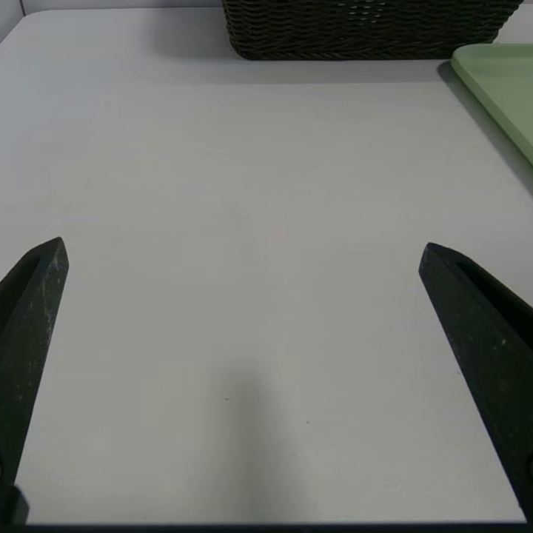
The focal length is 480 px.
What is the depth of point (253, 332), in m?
0.217
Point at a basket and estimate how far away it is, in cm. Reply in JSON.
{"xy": [280, 28], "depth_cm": 40.9}
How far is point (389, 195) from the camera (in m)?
0.289
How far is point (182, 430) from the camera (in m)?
0.184
